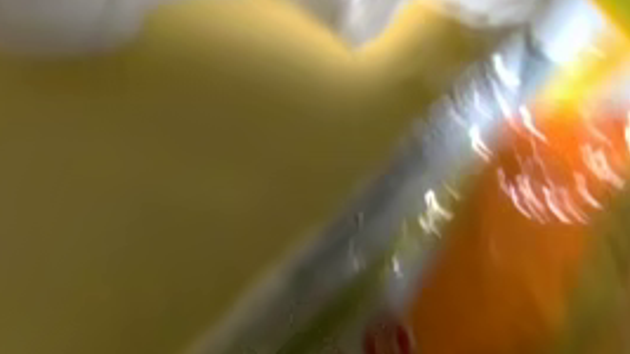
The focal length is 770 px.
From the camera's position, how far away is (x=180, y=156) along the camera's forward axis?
0.109m

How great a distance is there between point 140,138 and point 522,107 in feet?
0.169

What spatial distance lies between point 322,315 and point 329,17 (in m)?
0.041

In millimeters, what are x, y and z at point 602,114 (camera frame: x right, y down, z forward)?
(35, -7, 99)

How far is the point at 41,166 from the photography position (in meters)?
0.108

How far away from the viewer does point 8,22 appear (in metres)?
0.102

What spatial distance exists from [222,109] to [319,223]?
21 millimetres

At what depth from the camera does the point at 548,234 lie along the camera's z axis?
0.097 m

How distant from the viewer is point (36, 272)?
106 millimetres

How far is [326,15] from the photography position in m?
0.108

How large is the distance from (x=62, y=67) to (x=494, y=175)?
0.061 metres

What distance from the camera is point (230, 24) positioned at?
0.109 metres

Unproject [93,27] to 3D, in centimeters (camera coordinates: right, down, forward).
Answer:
(-3.0, -2.0, 10.5)

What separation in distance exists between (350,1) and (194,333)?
0.162ft

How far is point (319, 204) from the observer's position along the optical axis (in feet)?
0.354

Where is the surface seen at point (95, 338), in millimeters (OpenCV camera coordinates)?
(-31, 23, 104)

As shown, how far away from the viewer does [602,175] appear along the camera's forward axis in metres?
0.098
